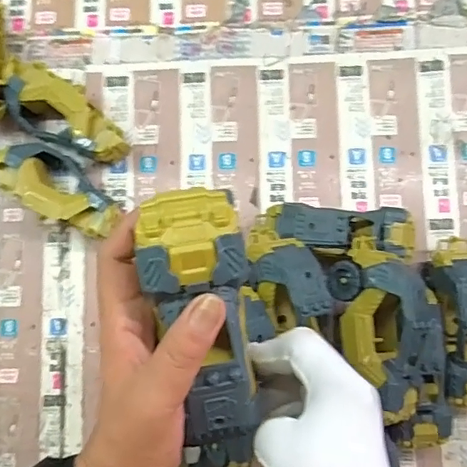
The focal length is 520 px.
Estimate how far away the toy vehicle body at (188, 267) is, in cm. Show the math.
Edge pixels: (179, 190), (223, 440)
Physical size: about 14.1 cm
Apparent size = sqrt((223 - 179)^2 + (440 - 190)^2) = 254 px
Distance from the camera = focal length * physical size / apparent size = 520 * 14.1 / 254 = 28.9 cm
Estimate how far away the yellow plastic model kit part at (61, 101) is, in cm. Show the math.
Edge pixels: (4, 80), (129, 151)
Physical size: about 16.5 cm
Apparent size = sqrt((129 - 4)^2 + (151 - 80)^2) = 144 px
Distance from the camera = focal length * physical size / apparent size = 520 * 16.5 / 144 = 59.6 cm
